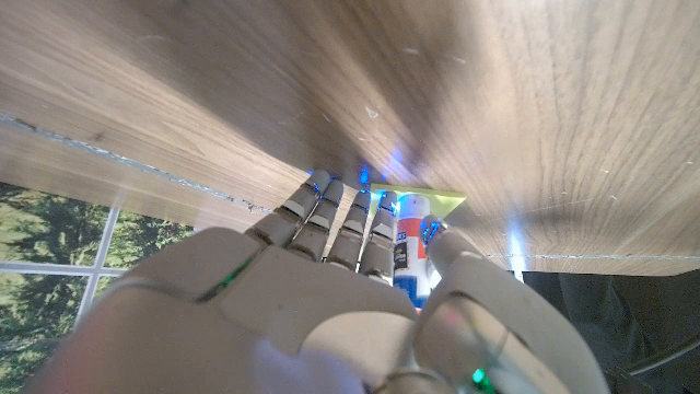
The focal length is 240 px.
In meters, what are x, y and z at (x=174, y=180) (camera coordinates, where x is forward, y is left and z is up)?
(0.123, 0.090, 0.012)

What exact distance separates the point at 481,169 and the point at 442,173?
0.016m

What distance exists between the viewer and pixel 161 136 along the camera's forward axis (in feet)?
0.299

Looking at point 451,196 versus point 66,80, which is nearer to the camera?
point 66,80

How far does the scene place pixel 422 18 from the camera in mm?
52

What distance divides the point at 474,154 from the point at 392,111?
0.041m

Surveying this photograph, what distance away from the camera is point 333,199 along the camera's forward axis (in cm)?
11.3

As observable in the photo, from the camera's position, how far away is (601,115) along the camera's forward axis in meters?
0.074

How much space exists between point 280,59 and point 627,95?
0.094m

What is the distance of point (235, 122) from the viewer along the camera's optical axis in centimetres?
8.4

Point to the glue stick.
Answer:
[408, 254]

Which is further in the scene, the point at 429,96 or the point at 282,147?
the point at 282,147

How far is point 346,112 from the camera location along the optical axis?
0.078m

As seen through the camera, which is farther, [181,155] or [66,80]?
[181,155]

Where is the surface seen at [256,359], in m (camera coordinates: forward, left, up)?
(0.049, 0.019, -0.028)

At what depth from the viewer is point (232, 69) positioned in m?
0.065

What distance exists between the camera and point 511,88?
6.7cm
